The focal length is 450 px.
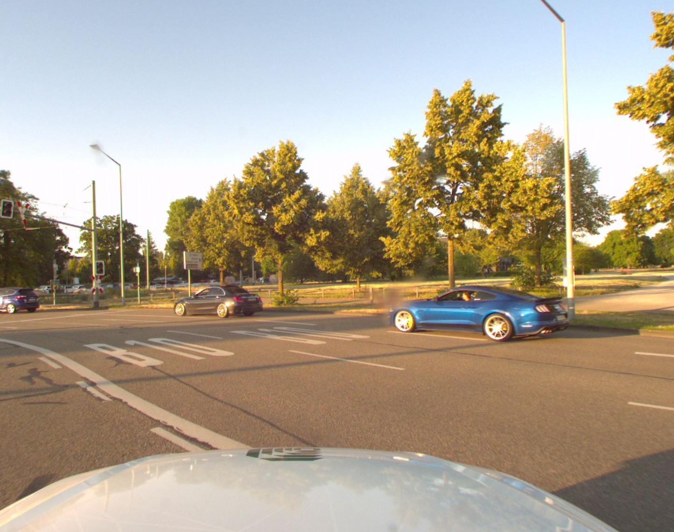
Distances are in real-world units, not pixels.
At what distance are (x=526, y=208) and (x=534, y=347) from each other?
9.31m

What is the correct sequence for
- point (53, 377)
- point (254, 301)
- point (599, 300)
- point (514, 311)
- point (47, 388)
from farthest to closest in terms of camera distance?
point (599, 300) → point (254, 301) → point (514, 311) → point (53, 377) → point (47, 388)

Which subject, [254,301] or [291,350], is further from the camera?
[254,301]

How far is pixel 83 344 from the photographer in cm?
1058

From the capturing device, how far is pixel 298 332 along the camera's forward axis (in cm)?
1299

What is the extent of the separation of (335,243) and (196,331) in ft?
49.4

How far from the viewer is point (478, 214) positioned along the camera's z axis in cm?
2074

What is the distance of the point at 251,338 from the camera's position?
11.7 meters

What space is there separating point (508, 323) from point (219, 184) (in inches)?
1235

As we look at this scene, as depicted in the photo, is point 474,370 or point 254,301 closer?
point 474,370

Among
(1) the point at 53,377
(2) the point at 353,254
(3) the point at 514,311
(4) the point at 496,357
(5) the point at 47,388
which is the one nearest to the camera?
(5) the point at 47,388

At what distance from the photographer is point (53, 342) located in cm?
1056

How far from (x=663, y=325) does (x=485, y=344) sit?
5.82m

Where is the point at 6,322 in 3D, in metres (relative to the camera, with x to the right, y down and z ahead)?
(-13.89, 2.34, 17.32)

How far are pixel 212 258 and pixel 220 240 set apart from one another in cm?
234

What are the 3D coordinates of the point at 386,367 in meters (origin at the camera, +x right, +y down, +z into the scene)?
(0.79, 1.70, 7.82)

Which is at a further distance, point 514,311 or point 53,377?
point 514,311

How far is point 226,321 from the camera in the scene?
16583mm

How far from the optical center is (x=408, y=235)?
21.5 metres

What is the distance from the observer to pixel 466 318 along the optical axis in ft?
39.7

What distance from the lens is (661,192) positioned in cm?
1453

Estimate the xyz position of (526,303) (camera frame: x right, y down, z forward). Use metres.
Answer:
(4.29, 0.86, 11.19)

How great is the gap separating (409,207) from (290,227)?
6.55 metres
